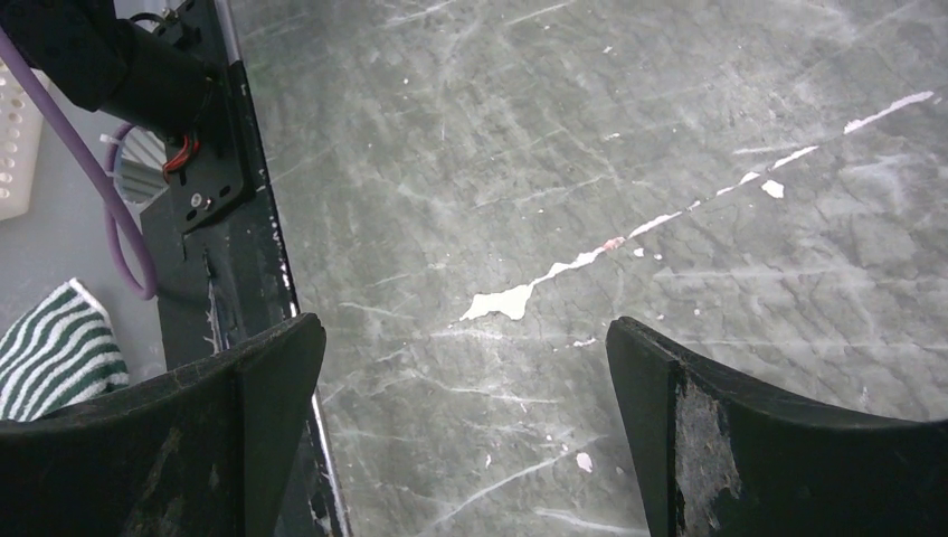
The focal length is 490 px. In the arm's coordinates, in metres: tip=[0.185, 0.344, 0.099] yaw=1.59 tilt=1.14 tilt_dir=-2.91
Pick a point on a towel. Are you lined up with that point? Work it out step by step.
Towel: at (60, 357)
Spot straight below the gripper: (549, 344)
Error right in the image ~ -0.350 m
Error up in the image ~ -0.003 m
Image right, in the arm's axes = (cos(yaw), sin(yaw)) = (cos(1.59), sin(1.59)) = (-0.019, 1.000)
Image up, in the arm's axes = (-sin(yaw), cos(yaw)) = (-1.000, -0.019)
Move = error right * image right + error up * image up = -0.350 * (-0.019, 1.000) + (-0.003) * (-1.000, -0.019) = (0.010, -0.350) m
Target = tip + move = (0.185, 0.344) + (0.010, -0.350) = (0.195, -0.006) m
Length of the move = sqrt(0.010**2 + (-0.350)**2) = 0.350 m
Lined up (within 0.02 m)? 0.350 >= 0.02, so no
